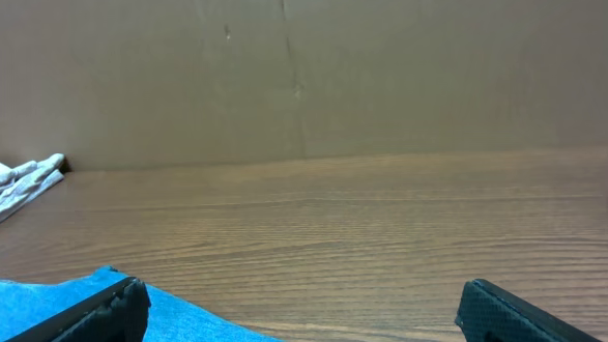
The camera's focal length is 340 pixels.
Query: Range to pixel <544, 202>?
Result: 42.6 cm
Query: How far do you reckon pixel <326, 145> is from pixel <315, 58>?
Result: 15.6 cm
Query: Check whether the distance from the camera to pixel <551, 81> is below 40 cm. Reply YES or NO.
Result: NO
